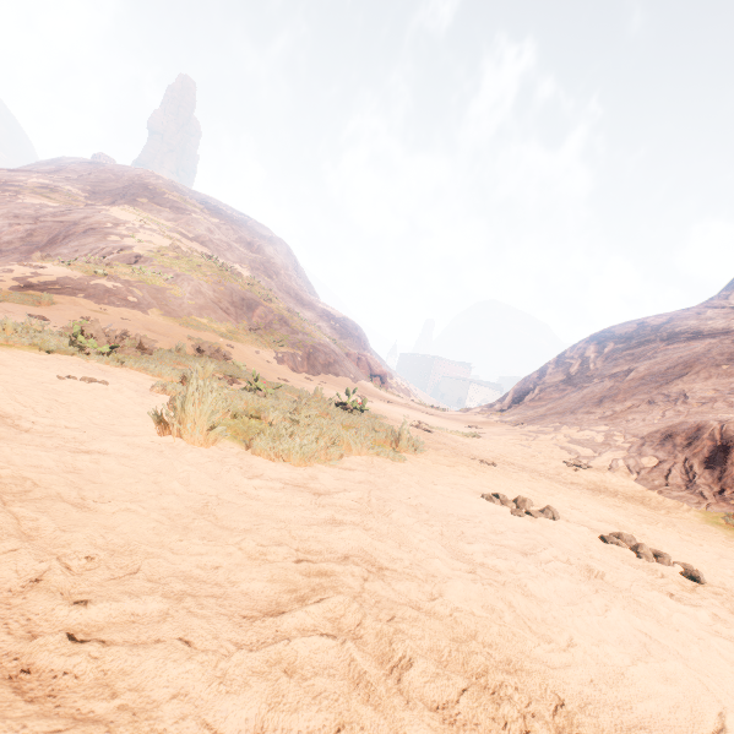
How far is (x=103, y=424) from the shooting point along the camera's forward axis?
2.85m

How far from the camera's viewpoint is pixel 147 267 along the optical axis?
21764 mm

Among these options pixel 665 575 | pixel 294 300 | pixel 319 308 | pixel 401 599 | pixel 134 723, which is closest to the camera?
pixel 134 723

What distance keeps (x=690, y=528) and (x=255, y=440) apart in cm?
629

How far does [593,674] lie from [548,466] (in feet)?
26.2

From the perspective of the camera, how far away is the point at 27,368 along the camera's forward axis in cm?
395

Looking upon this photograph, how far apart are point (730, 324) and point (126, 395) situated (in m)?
28.5

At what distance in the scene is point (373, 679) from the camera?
1092mm

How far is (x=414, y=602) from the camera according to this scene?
1.58m

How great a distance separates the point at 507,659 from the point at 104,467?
2.03 meters

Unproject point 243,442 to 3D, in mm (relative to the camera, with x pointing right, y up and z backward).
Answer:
(-1058, -648, -3367)

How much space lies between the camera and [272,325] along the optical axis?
88.3ft

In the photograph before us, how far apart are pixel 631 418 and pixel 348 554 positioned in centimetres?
1344

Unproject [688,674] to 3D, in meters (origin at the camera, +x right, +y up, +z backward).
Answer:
(1.31, -1.26, -1.61)

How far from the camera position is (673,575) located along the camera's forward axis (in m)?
3.00

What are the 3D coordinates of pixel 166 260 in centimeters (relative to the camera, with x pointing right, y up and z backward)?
(-1255, 666, -2445)

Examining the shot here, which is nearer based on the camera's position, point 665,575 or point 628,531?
point 665,575

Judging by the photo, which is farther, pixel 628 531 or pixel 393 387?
pixel 393 387

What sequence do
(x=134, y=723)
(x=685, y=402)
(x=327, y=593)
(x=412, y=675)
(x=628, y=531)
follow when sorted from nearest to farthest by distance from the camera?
(x=134, y=723) → (x=412, y=675) → (x=327, y=593) → (x=628, y=531) → (x=685, y=402)

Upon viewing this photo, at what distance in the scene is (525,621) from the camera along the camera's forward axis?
1.68m

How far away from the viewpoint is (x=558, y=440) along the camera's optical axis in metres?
11.1

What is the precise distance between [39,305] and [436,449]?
586 inches

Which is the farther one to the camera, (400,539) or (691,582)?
(691,582)
